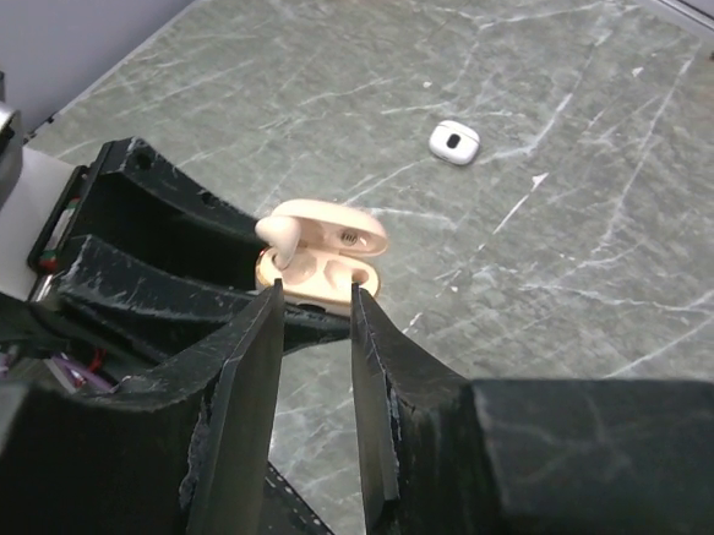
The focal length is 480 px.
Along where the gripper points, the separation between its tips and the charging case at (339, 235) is 0.052m.
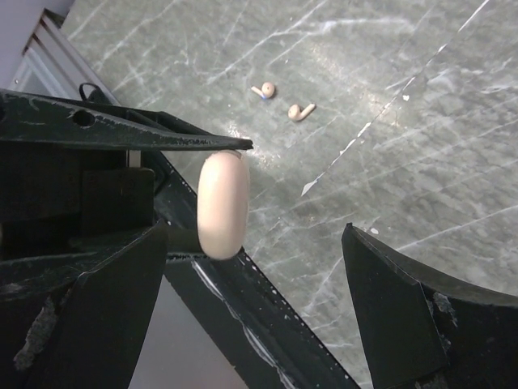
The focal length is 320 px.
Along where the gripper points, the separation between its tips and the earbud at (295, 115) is 0.220m.
